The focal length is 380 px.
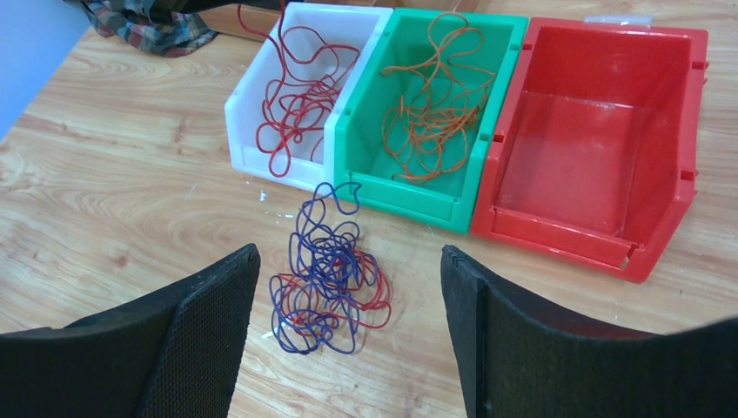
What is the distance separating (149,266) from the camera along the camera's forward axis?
1.290 feet

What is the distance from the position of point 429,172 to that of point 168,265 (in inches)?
11.16

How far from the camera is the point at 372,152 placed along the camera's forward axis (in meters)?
0.361

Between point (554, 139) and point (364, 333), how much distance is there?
9.49 inches

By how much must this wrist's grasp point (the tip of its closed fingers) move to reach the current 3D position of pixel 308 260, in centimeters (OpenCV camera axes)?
(-4.7, 3.1, 20.1)

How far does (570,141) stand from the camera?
33.4 cm

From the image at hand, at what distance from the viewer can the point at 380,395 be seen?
11.28 inches

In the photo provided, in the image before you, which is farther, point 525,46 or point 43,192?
point 43,192

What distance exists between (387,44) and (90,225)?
0.398 meters

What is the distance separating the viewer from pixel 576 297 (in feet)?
0.924

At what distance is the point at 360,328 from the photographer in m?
0.312

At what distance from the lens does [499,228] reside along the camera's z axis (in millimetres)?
281

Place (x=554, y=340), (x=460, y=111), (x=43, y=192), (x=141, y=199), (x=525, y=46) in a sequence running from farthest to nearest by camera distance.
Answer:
(x=43, y=192)
(x=141, y=199)
(x=460, y=111)
(x=525, y=46)
(x=554, y=340)

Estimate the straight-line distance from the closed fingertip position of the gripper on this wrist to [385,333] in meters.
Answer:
0.178

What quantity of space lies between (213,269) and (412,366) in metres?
0.220

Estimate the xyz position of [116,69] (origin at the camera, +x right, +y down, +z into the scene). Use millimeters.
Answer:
(-380, -209, 564)

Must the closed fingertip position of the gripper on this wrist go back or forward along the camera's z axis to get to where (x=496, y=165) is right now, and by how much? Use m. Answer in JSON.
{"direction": "forward", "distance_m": 0.112}

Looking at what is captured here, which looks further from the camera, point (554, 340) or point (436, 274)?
point (436, 274)

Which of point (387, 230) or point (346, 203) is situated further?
point (346, 203)

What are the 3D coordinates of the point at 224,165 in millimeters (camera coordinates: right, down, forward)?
(-161, -47, 427)

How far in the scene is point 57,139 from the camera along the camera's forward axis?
52.6 centimetres

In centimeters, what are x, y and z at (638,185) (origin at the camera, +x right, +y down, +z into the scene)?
(21.2, -1.6, 28.8)

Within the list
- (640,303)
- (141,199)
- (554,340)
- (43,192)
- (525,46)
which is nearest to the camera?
(554,340)

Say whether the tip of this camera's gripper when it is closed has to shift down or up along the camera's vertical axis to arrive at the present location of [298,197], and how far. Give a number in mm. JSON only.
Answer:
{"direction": "up", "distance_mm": 29}

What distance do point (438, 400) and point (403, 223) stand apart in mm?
146

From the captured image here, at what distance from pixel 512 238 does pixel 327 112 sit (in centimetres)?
24.1

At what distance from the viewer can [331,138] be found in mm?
312
